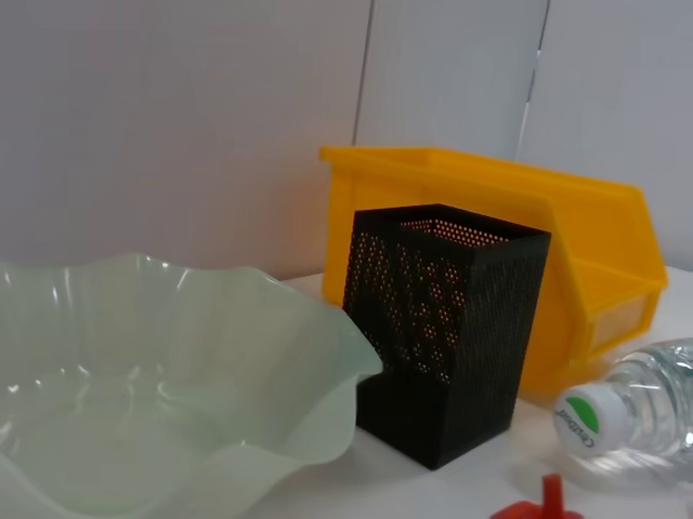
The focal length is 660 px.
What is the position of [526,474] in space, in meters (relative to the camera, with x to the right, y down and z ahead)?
(0.088, 0.100, 0.312)

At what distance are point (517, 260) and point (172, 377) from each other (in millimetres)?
187

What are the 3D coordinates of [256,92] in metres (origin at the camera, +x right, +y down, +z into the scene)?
(-0.060, -0.123, 0.476)

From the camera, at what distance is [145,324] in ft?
1.172

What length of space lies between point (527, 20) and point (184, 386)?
2.186 feet

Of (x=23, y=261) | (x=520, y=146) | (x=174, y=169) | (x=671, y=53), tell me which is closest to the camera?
(x=23, y=261)

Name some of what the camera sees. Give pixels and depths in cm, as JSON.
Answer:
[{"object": "trash can", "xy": [585, 239], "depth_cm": 48.1}, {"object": "pen holder", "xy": [444, 325], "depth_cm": 29.2}, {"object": "fruit plate", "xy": [164, 378], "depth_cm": 35.0}]

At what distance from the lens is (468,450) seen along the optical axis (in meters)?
0.325

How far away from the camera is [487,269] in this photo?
0.289 meters

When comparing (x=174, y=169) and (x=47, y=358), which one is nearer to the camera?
(x=47, y=358)

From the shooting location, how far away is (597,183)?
1.566 feet

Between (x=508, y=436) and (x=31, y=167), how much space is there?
299 mm

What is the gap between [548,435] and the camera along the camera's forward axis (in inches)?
13.85

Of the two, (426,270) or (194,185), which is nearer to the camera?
(426,270)

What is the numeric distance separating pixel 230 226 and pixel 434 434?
0.251 m

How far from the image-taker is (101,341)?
347 mm

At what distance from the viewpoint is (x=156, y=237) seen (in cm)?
44.7

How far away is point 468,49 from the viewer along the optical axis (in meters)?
0.708
